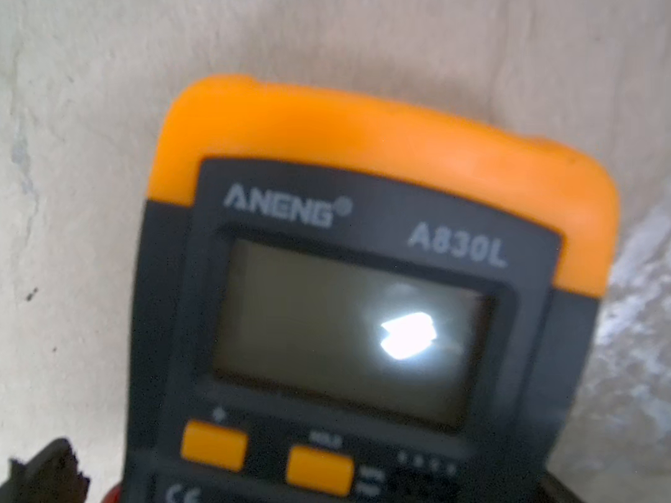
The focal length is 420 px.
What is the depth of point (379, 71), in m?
0.091
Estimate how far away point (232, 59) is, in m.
0.098
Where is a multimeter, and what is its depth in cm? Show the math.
Pixel: (384, 483)
Edge pixels: (132, 330), (571, 400)
Size in pixels = √((571 − 132)² + (400 − 330)²) = 445 px
Actual size ≈ 7.1 cm
Distance from the camera = focal length × actual size ÷ size in pixels = 420 × 7.1 ÷ 445 = 6.7 cm
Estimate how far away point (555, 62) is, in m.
0.082
